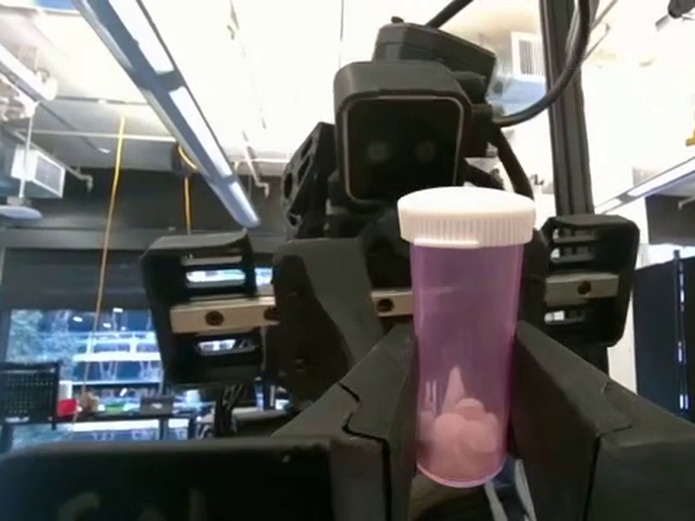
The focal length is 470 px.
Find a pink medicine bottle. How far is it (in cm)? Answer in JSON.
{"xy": [465, 225], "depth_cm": 8.6}
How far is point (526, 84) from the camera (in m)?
2.841
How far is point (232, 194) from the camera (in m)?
3.486
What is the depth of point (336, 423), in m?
0.063
